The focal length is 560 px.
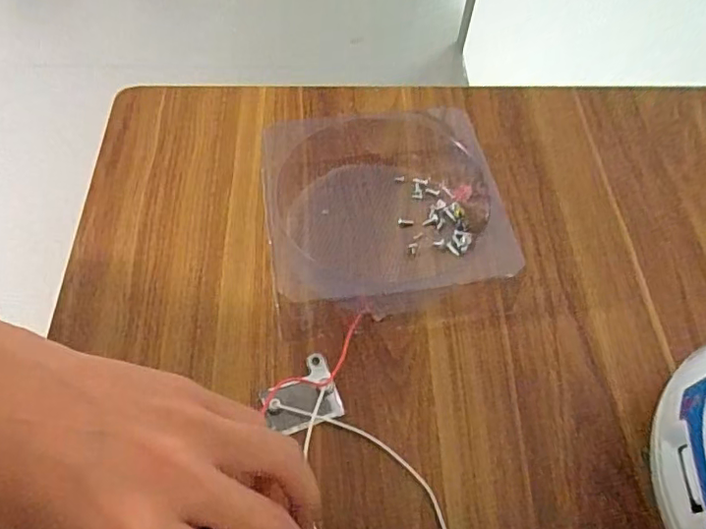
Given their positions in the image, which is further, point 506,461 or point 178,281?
point 178,281

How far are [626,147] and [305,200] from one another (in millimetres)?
280

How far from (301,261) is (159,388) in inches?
7.54

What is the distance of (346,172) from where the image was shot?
464 millimetres

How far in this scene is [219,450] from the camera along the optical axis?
0.224m

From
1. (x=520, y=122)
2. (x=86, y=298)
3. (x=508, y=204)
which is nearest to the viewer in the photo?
(x=86, y=298)

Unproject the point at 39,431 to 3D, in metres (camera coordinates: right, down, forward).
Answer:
(-0.115, 0.061, 0.205)

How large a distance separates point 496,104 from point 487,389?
0.268 meters

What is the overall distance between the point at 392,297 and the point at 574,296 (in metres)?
0.135

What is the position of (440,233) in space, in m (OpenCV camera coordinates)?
(0.067, -0.024, 0.428)

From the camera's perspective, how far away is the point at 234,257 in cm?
41.5

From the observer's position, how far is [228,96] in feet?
1.649

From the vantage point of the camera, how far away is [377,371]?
37.3cm

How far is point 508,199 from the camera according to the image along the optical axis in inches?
17.76

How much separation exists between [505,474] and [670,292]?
18.8 cm

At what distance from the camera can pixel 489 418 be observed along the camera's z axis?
0.359 meters

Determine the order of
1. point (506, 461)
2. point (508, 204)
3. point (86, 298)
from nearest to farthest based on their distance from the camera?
1. point (506, 461)
2. point (86, 298)
3. point (508, 204)

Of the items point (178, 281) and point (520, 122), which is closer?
point (178, 281)

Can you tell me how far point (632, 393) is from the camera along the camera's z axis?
0.371 meters

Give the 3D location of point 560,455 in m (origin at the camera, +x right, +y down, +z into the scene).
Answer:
(0.131, 0.120, 0.351)

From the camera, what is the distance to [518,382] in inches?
14.66

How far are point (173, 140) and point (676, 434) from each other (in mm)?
420

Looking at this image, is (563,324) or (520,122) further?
(520,122)
